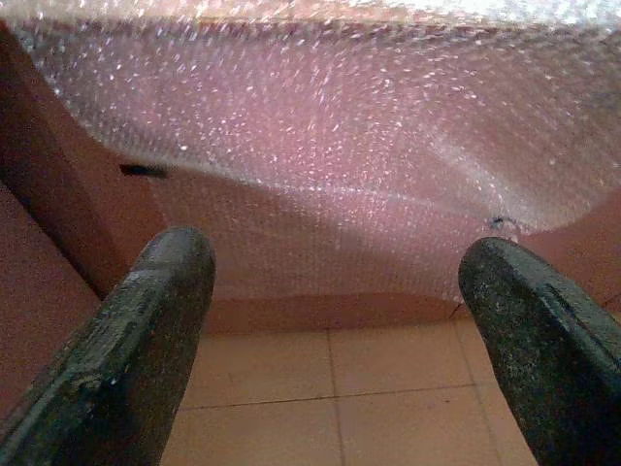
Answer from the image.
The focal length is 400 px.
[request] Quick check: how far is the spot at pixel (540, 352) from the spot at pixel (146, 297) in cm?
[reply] 7.2
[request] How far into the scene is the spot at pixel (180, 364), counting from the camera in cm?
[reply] 7.8
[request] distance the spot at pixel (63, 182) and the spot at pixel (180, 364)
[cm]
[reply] 41.7
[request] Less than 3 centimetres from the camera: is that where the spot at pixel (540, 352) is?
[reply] no
